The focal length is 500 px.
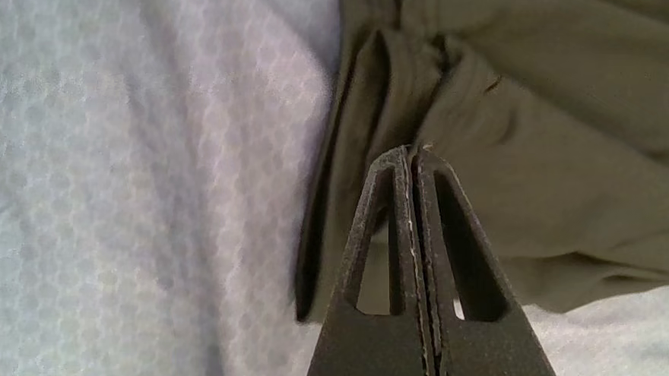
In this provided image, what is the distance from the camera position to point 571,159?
0.229m

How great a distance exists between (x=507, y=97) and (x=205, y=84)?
12.3 centimetres

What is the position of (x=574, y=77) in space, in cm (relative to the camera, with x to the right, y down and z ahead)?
(12.1, -5.6, 24.3)

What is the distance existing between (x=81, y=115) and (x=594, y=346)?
0.292 metres

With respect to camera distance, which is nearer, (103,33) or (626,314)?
(103,33)

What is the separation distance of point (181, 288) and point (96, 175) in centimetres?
5.3

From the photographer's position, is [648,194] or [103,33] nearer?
[103,33]

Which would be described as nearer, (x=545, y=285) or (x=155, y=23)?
(x=155, y=23)

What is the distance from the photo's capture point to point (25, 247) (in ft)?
0.587

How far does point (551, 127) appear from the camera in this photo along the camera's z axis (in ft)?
0.720

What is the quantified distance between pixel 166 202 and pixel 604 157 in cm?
20.3

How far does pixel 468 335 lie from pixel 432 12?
0.151m

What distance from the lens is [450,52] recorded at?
0.631 feet

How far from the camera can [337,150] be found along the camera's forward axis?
0.188 metres

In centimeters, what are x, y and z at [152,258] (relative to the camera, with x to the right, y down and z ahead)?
(-6.9, 2.7, 19.1)

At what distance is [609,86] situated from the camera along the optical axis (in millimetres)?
254

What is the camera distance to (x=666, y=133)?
27.6 centimetres

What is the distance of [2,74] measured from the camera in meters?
0.172

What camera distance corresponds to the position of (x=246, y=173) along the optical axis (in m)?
0.170

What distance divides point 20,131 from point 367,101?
12.1 centimetres

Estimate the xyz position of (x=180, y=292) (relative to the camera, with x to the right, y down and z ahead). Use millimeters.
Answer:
(-60, 41, 197)
